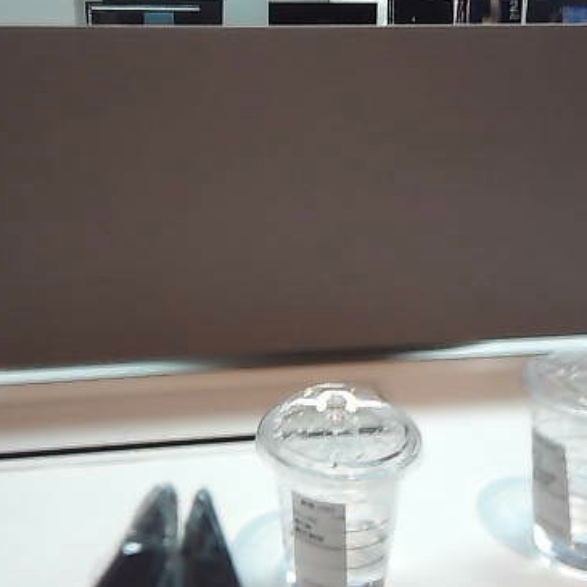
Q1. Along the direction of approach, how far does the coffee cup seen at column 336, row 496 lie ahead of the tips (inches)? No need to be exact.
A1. 9 inches ahead.

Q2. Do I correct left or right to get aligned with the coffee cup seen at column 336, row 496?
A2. From what I can see, right.

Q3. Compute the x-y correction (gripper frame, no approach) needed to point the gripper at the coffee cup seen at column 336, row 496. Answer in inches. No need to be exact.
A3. Move 2 inches right and 10 inches down.

